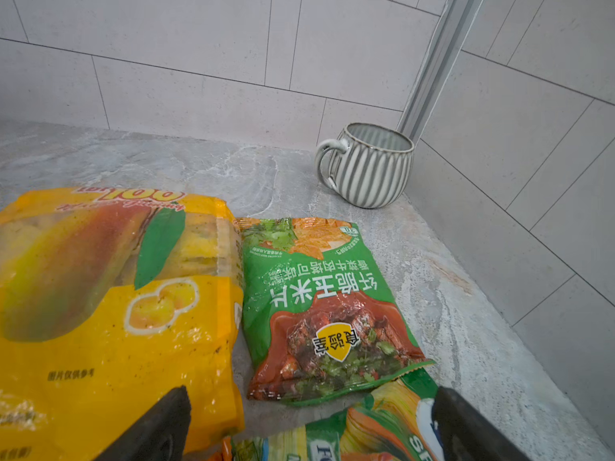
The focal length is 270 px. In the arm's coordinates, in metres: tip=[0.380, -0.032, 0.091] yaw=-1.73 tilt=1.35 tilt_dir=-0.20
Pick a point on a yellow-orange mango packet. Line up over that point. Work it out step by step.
Yellow-orange mango packet: pixel (76, 308)
Going straight down, the gripper lands at: (286, 449)
Error right in the image ~ -0.107 m
Error up in the image ~ 0.042 m
Image right, in the arm's axes = (cos(yaw), sin(yaw)) = (cos(-1.73), sin(-1.73)) = (-0.159, -0.987)
Image up, in the arm's axes = (-sin(yaw), cos(yaw)) = (0.987, -0.159)
Move = error right * image right + error up * image up = -0.107 * (-0.159, -0.987) + 0.042 * (0.987, -0.159) = (0.058, 0.099) m
New position = tip + move = (0.380, -0.032) + (0.058, 0.099) = (0.438, 0.067) m
Length of the move = sqrt(0.058**2 + 0.099**2) = 0.115 m
Already lined up (within 0.02 m)? 0.115 >= 0.02, so no
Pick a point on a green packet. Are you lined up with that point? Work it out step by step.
Green packet: pixel (321, 308)
Going straight down, the gripper lands at: (286, 449)
Error right in the image ~ 0.020 m
Error up in the image ~ 0.082 m
Image right, in the arm's axes = (cos(yaw), sin(yaw)) = (cos(-1.73), sin(-1.73)) = (-0.159, -0.987)
Image up, in the arm's axes = (-sin(yaw), cos(yaw)) = (0.987, -0.159)
Move = error right * image right + error up * image up = 0.020 * (-0.159, -0.987) + 0.082 * (0.987, -0.159) = (0.078, -0.033) m
New position = tip + move = (0.380, -0.032) + (0.078, -0.033) = (0.458, -0.065) m
Length of the move = sqrt(0.078**2 + (-0.033)**2) = 0.085 m
Lined up (within 0.02 m)? 0.085 >= 0.02, so no
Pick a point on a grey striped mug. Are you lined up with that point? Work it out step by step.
Grey striped mug: pixel (367, 166)
Going straight down, the gripper lands at: (286, 449)
Error right in the image ~ 0.070 m
Error up in the image ~ 0.242 m
Image right, in the arm's axes = (cos(yaw), sin(yaw)) = (cos(-1.73), sin(-1.73)) = (-0.159, -0.987)
Image up, in the arm's axes = (-sin(yaw), cos(yaw)) = (0.987, -0.159)
Move = error right * image right + error up * image up = 0.070 * (-0.159, -0.987) + 0.242 * (0.987, -0.159) = (0.228, -0.108) m
New position = tip + move = (0.380, -0.032) + (0.228, -0.108) = (0.608, -0.140) m
Length of the move = sqrt(0.228**2 + (-0.108)**2) = 0.252 m
Lined up (within 0.02 m)? 0.252 >= 0.02, so no
